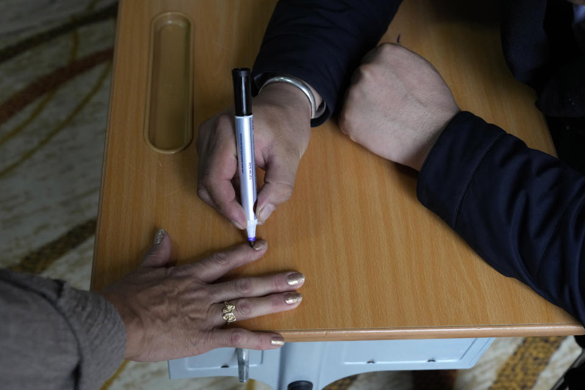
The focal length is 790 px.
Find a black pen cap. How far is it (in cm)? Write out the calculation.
Position in the image: (242, 91)
Opposite edges: (240, 67), (244, 115)
Size in pixels = √((244 − 240)² + (115 − 67)²) = 48 px
Actual size ≈ 3.9 cm
Distance from the camera = focal length × actual size ÷ size in pixels = 790 × 3.9 ÷ 48 = 64.2 cm
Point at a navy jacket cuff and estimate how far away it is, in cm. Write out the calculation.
Position in the image: (451, 159)
Opposite edges: (431, 209), (478, 117)
Size in pixels = √((478 − 431)² + (209 − 117)²) = 103 px
Actual size ≈ 9.2 cm
Distance from the camera = focal length × actual size ÷ size in pixels = 790 × 9.2 ÷ 103 = 70.6 cm
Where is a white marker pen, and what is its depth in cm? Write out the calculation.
Position in the image: (245, 147)
Opposite edges: (240, 67), (251, 245)
Size in pixels = √((251 − 240)² + (245 − 67)²) = 178 px
Actual size ≈ 15.1 cm
Distance from the camera = focal length × actual size ÷ size in pixels = 790 × 15.1 ÷ 178 = 67.0 cm
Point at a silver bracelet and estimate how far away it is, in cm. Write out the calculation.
Position in the image: (301, 87)
Opposite edges: (274, 76), (324, 109)
Size in pixels = √((324 − 274)² + (109 − 76)²) = 60 px
Actual size ≈ 5.7 cm
Distance from the camera = focal length × actual size ÷ size in pixels = 790 × 5.7 ÷ 60 = 75.0 cm
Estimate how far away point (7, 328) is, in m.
0.517
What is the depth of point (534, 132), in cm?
77.8
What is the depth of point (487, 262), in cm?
69.7
